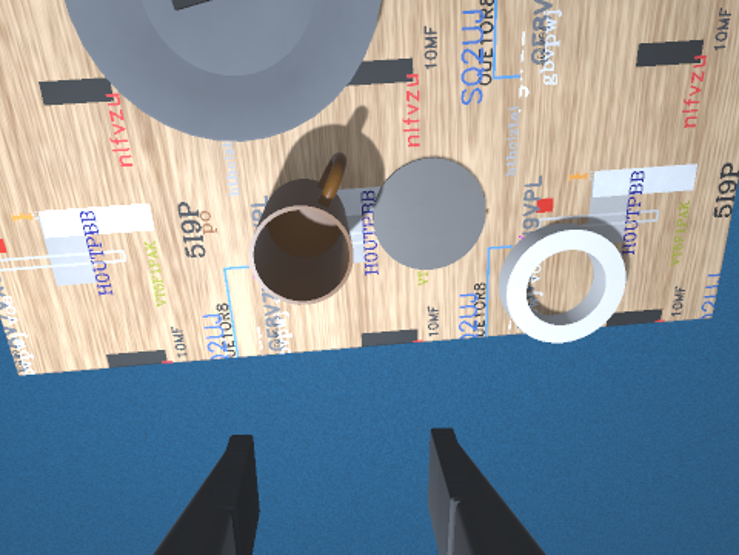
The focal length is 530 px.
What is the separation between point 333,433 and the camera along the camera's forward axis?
5.438 feet

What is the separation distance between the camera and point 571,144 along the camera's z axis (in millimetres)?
484

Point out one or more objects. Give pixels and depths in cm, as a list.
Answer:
- mug (304, 239): 48.8 cm
- coaster (428, 213): 49.0 cm

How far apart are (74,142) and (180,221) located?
10.7 cm

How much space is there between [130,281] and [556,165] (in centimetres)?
40.6

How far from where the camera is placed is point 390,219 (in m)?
0.49

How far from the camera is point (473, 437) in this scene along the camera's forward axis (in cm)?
170.8

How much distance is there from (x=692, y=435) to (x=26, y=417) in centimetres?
208.1

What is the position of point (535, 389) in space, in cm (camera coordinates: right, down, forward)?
(51.1, 34.4, 166.7)

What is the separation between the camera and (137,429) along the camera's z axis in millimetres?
1590

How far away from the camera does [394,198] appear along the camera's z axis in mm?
482

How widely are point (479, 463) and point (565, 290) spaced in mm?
1357

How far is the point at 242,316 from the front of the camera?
1.681ft

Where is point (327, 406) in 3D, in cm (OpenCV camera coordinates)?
(-12.9, 39.1, 162.1)

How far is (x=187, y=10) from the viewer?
0.41 m
